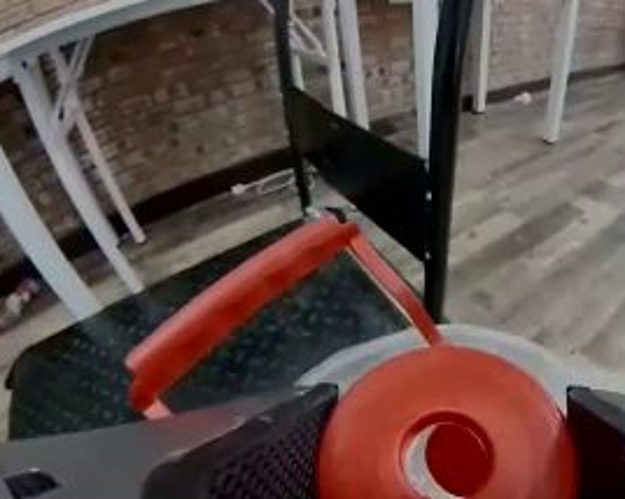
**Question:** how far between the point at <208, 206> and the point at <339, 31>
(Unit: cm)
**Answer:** about 85.3cm

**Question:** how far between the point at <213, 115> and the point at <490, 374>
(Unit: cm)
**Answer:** about 141.4cm

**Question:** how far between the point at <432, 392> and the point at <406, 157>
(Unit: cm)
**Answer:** about 31.3cm

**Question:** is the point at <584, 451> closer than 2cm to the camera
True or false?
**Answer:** false

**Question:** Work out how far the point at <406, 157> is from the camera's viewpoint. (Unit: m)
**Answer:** about 0.358m

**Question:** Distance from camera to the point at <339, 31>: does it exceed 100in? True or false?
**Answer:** false

